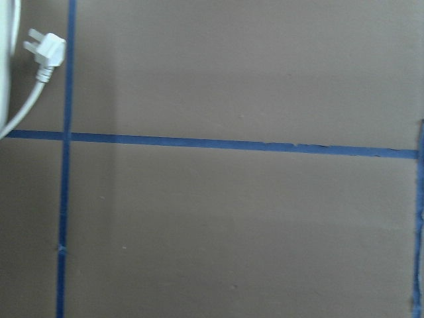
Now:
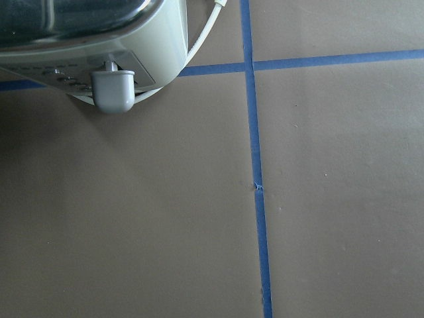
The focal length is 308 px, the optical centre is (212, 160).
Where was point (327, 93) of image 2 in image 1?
[134, 171]
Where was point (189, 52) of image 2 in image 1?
[13, 118]
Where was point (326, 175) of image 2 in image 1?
[124, 248]
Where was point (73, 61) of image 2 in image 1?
out of view
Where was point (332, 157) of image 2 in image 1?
[132, 232]
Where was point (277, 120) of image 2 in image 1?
[86, 189]
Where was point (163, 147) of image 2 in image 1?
out of view
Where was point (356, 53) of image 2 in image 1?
[166, 136]
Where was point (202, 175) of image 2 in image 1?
[15, 229]
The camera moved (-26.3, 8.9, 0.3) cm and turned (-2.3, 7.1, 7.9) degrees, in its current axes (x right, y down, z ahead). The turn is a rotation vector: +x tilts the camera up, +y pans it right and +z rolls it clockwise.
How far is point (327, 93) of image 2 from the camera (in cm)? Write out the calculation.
Match in image 1: (134, 171)
Lens distortion: small
Corrected for the turn = (134, 171) rotated by (2.3, -7.1, -7.9) degrees = (94, 173)
Shift in x = 94 - 327 = -233 px
Pixels from centre = 94 - 212 = -118 px
Depth = (focal length · move right - pixels from centre · move ahead) / shift = (308 · (-26.3) - (-118) · 0.3) / (-233) = (-8100.4 - (-35.4)) / (-233) = -8065 / (-233) = 34.6 cm
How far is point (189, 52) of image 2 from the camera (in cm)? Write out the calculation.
Match in image 1: (13, 118)
Lens distortion: small
Corrected for the turn = (13, 118) rotated by (2.3, -7.1, -7.9) degrees = (-53, 134)
Shift in x = -53 - 189 = -242 px
Pixels from centre = -53 - 212 = -265 px
Depth = (focal length · move right - pixels from centre · move ahead) / shift = (308 · (-26.3) - (-265) · 0.3) / (-242) = (-8100.4 - (-79.5)) / (-242) = -8020.9 / (-242) = 33.1 cm
